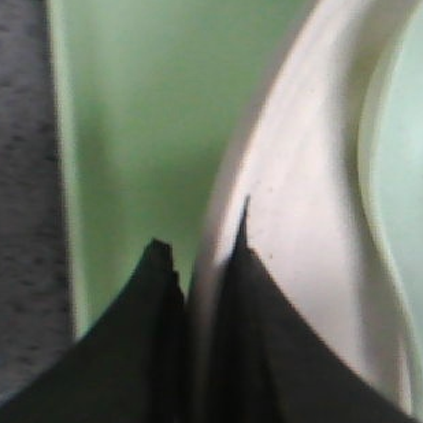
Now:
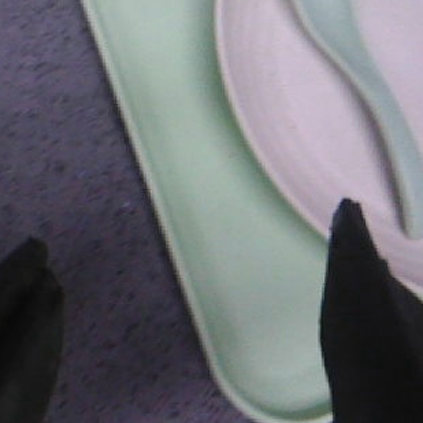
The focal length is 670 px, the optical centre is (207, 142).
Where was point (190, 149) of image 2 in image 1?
hidden
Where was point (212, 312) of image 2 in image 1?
out of view
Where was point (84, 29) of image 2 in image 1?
[56, 127]
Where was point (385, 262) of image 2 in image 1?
on the gripper
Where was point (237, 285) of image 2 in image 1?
out of view
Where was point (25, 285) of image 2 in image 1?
on the gripper
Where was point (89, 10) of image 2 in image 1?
[74, 113]
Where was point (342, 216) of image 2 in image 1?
on the gripper
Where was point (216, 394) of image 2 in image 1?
out of view
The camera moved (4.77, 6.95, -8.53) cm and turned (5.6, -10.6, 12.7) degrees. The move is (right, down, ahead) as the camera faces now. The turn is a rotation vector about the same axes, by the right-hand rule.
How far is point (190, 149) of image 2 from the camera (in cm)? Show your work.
In image 1: hidden, so can't triangulate
Estimated depth ≈ 28.1 cm
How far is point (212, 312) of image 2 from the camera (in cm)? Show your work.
In image 1: out of view, so can't triangulate
Estimated depth ≈ 26.2 cm
